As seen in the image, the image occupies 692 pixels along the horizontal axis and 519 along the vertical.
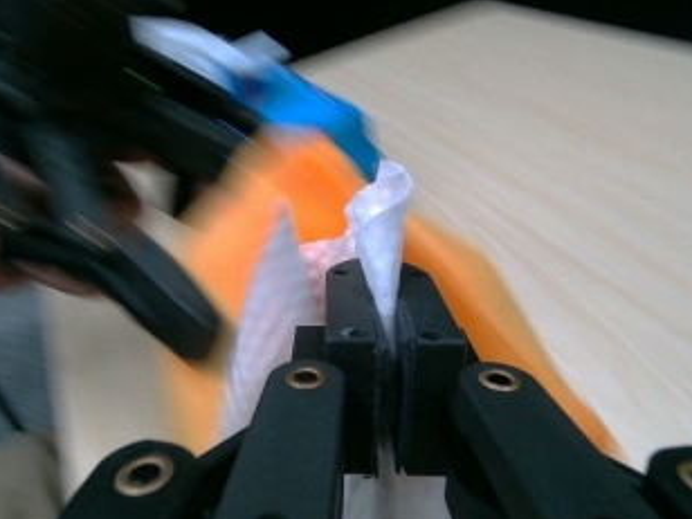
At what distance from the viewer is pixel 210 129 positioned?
0.612 ft

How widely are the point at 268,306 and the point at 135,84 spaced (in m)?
0.133

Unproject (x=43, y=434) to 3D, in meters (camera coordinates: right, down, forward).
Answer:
(-0.221, 0.128, 0.345)

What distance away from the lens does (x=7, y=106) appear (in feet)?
0.486

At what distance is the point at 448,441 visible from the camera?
0.241 feet

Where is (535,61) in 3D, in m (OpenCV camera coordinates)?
(0.191, -0.200, 0.501)

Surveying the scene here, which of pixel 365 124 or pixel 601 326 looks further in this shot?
pixel 365 124

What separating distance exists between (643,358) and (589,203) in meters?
0.124

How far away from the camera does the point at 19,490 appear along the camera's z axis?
306mm

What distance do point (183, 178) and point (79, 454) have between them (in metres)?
0.145

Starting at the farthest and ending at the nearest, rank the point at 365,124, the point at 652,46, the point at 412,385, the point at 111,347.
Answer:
1. the point at 652,46
2. the point at 365,124
3. the point at 111,347
4. the point at 412,385

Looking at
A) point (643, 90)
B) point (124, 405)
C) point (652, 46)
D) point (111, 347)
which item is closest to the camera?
point (124, 405)

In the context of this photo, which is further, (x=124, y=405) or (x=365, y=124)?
(x=365, y=124)

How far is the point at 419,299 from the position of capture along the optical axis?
88 mm

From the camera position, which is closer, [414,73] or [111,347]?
[111,347]

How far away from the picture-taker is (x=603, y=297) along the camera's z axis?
0.265 m

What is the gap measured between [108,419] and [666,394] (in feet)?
0.871

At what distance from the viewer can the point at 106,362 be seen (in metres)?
0.273

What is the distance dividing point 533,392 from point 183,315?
0.304ft

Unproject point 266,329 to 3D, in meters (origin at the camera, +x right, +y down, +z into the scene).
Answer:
(-0.017, 0.015, 0.102)

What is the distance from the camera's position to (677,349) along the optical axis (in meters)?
0.236

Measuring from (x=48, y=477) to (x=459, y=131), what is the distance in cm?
40.2

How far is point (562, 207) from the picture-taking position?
325 mm
